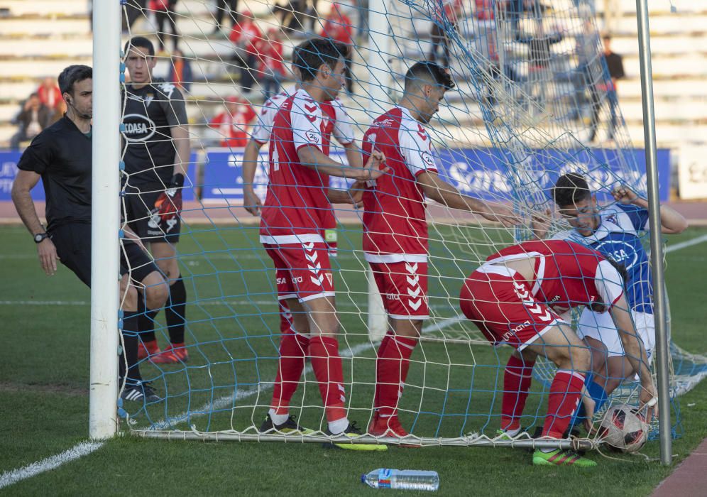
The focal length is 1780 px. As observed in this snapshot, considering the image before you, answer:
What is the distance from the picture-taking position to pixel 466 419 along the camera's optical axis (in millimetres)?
9687

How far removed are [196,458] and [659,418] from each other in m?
2.05

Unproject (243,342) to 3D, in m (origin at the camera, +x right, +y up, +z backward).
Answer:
(-0.86, -0.74, -13.98)

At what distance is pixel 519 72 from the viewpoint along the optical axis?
14.7m

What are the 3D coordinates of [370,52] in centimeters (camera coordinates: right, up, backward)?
(13, 149, -1360)

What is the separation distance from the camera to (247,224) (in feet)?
102

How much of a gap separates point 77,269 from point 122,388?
1889mm

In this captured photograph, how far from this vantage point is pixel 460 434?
9.07 meters

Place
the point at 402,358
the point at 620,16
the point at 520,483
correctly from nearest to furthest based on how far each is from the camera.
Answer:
1. the point at 520,483
2. the point at 402,358
3. the point at 620,16

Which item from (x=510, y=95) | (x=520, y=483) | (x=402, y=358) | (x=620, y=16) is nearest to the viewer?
(x=520, y=483)

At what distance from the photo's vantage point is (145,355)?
12.6 meters

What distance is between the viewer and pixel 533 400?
34.2 feet

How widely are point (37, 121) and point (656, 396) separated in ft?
114

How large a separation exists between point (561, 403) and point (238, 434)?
1.53 metres

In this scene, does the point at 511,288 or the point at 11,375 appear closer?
the point at 511,288

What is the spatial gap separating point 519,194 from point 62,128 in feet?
8.59

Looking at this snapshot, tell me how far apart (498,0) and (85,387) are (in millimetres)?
4740

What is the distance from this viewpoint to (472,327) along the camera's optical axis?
51.1 feet

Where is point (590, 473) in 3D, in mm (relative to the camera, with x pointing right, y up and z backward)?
(1024, -972, -7719)

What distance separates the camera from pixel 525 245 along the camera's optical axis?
867 cm

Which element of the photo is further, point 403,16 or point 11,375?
point 11,375

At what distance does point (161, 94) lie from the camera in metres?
11.3
